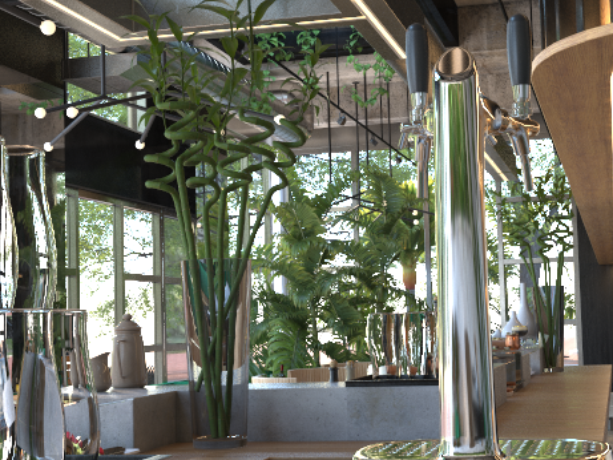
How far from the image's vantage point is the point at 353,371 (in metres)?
3.85

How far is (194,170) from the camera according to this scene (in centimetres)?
1213

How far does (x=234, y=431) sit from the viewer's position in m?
3.21

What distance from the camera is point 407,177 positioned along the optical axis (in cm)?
1589

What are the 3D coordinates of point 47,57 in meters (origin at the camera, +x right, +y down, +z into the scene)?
(-1.98, -1.31, 9.05)

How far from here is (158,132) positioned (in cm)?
1199

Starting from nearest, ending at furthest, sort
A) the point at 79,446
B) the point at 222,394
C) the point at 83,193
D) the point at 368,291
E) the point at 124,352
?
the point at 79,446 → the point at 222,394 → the point at 124,352 → the point at 83,193 → the point at 368,291

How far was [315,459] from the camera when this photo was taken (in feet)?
9.69

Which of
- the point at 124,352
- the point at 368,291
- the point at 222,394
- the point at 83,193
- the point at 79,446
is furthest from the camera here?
the point at 368,291

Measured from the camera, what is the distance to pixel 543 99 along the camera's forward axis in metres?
3.49

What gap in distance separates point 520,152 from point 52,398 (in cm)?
60

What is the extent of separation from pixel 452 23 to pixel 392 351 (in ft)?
26.7

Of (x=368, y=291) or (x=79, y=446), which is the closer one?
(x=79, y=446)

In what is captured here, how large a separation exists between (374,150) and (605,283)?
3.56 m

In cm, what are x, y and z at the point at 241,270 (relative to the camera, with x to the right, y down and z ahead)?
(-18, 11, 324)

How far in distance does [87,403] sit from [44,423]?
128mm

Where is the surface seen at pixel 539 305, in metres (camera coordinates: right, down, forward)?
(1.40, 0.45, 7.05)

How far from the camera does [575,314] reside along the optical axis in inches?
598

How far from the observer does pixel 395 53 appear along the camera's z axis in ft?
13.5

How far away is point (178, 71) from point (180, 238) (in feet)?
8.37

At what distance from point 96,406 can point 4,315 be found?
200mm

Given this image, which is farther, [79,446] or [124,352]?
[124,352]
